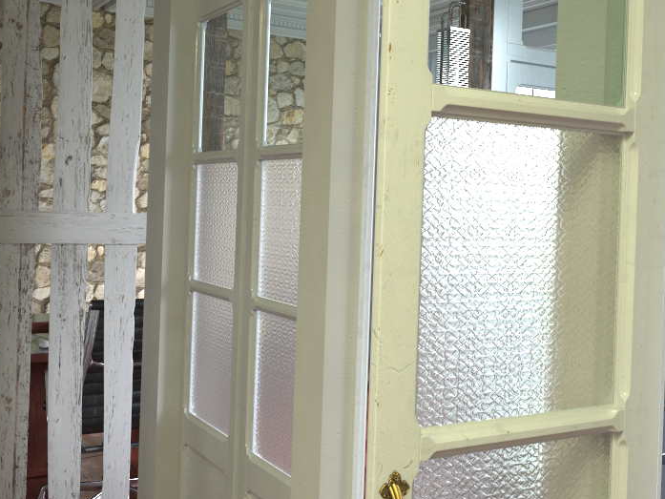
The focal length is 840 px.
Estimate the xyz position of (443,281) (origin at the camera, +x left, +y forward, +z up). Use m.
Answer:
(-0.14, 1.08, -0.04)

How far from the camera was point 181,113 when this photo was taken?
2.87 meters

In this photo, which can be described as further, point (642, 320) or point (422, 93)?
point (642, 320)

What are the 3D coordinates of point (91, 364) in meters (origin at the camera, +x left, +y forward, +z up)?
(1.02, 3.57, -0.48)

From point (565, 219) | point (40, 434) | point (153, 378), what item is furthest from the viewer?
point (40, 434)

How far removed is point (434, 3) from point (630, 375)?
61cm

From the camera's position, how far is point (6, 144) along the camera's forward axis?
2986mm

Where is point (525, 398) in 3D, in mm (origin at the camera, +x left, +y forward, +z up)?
(-260, 1158, -201)

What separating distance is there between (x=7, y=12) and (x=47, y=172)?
3010 millimetres

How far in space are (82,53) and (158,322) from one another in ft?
3.46

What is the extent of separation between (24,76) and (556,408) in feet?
8.04

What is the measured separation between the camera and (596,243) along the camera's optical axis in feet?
3.98

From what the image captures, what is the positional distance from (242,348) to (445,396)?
147 cm

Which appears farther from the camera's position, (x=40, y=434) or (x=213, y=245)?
(x=40, y=434)

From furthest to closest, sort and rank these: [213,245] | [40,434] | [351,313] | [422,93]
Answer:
1. [40,434]
2. [213,245]
3. [351,313]
4. [422,93]

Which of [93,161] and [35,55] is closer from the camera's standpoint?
[35,55]

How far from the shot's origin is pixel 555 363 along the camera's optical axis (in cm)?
118

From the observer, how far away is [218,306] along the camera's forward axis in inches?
106

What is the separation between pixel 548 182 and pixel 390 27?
329mm

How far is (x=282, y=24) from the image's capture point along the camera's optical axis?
2315 mm

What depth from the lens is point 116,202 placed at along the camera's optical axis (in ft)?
10.5

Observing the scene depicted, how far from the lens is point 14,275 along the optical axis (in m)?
3.03

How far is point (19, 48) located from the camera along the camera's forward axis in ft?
9.79
